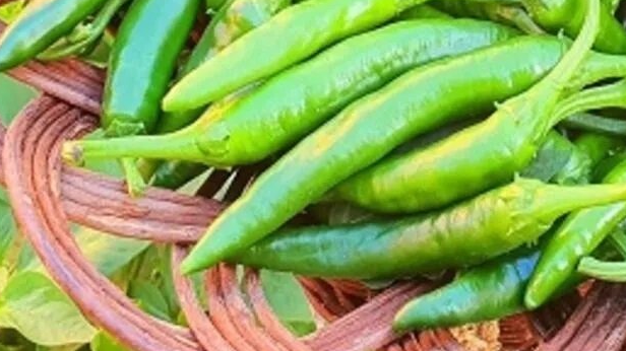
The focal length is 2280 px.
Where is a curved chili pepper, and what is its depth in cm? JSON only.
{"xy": [375, 138], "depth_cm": 57.2}
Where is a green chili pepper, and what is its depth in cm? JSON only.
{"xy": [448, 229], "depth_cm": 56.2}
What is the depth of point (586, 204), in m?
0.552
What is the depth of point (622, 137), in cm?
61.0
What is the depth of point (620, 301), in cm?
58.2
